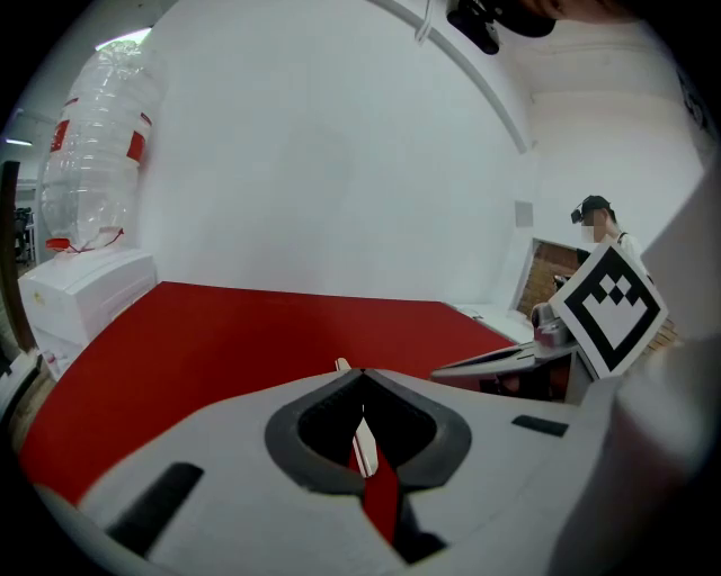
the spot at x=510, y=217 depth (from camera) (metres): 1.08
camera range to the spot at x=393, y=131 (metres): 0.48
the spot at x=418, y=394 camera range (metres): 0.07
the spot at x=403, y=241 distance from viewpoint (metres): 0.66
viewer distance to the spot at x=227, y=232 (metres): 0.38
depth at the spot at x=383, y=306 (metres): 0.61
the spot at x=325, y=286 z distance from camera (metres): 0.57
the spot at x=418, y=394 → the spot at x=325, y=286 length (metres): 0.52
